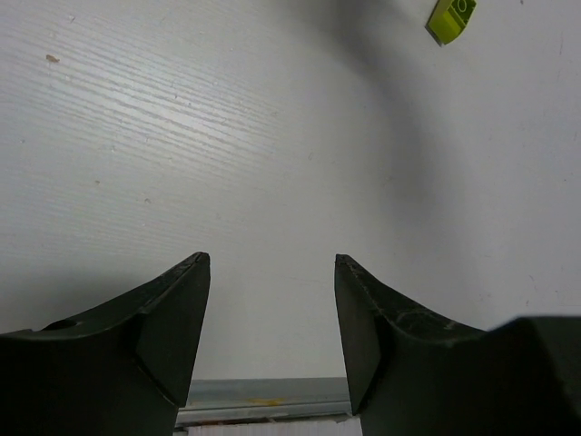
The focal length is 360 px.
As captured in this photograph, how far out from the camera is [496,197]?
456mm

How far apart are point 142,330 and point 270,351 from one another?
25.3cm

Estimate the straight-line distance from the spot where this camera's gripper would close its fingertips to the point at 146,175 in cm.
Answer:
14.7

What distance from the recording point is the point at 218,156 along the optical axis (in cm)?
27.7

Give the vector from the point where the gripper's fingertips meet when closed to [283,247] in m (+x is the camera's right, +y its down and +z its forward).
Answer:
(0.005, 0.006, 0.163)

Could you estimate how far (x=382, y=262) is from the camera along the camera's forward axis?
0.370 meters

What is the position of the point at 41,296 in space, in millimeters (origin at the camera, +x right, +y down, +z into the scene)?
(-158, 49, 230)

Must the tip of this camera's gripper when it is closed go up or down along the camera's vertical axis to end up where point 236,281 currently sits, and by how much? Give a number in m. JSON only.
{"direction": "down", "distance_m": 0.032}

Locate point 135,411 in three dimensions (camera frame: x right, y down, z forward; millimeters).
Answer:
(-33, 42, 79)

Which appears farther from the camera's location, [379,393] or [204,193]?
[204,193]

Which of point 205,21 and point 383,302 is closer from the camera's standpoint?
point 383,302

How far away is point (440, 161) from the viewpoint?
400 millimetres

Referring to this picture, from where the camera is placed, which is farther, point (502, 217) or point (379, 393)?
point (502, 217)

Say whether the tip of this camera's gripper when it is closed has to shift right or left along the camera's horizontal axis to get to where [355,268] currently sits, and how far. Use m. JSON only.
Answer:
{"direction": "right", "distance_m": 0.030}

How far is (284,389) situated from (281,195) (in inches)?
7.03

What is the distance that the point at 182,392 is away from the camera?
111 millimetres

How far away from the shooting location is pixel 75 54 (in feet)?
0.742

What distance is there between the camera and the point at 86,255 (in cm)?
24.0

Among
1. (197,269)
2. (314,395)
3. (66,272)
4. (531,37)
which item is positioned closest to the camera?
(197,269)

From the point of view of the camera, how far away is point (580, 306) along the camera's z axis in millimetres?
603

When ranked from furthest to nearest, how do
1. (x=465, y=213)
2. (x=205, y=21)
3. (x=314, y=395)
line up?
(x=465, y=213) > (x=314, y=395) > (x=205, y=21)

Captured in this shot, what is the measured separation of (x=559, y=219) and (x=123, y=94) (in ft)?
2.028

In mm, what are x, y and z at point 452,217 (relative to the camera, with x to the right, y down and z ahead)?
(199, -5, 418)

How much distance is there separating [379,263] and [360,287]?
10.96 inches

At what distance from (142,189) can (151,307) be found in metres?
0.184

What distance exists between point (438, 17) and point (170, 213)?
1.080 ft

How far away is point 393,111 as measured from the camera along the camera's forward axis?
359 millimetres
